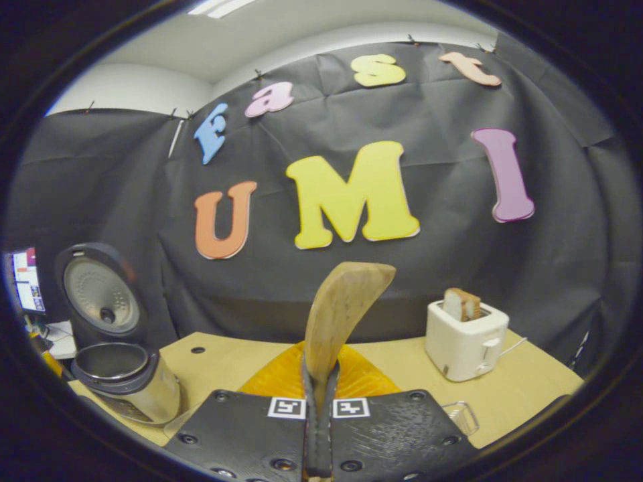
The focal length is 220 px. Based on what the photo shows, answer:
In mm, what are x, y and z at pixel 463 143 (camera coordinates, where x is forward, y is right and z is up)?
(469, 397, 323)

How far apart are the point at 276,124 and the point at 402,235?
62.7cm

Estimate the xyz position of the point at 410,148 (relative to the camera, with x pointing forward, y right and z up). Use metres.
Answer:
(0.537, 0.248, 0.301)

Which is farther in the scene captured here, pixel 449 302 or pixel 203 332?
pixel 203 332

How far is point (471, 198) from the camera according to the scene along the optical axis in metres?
0.469

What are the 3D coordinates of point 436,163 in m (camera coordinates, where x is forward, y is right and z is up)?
(0.508, 0.309, 0.245)

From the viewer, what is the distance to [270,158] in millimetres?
711

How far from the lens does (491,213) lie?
448mm

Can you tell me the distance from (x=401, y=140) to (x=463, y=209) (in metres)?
0.279

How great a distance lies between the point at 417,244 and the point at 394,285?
0.447 feet

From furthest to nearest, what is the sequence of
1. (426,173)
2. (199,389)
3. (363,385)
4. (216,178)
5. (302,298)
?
(216,178), (302,298), (426,173), (199,389), (363,385)

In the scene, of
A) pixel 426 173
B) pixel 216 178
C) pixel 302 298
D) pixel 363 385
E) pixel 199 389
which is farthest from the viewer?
pixel 216 178

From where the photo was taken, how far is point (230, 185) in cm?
76.6

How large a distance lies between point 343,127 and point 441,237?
0.473 metres

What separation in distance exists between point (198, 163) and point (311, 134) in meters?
0.564

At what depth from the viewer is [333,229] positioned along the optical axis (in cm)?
62.0

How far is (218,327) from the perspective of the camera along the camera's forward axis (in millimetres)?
772

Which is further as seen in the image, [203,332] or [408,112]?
[203,332]

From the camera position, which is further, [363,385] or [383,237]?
[383,237]

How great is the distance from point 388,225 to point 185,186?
2.966 ft

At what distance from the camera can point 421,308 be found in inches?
21.02

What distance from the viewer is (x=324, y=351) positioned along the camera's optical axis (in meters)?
0.091

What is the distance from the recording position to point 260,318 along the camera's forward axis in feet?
2.292
